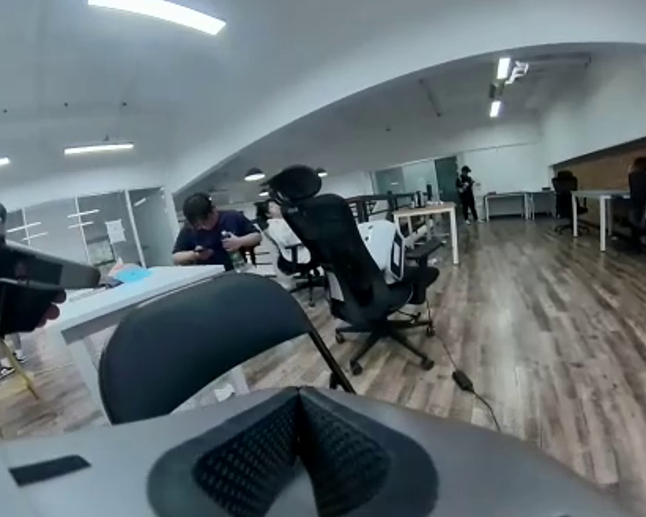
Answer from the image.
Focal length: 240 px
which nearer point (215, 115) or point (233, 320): point (233, 320)
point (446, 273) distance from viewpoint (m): 2.6
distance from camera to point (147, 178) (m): 4.6
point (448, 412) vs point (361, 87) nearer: point (448, 412)
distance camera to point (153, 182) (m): 4.7
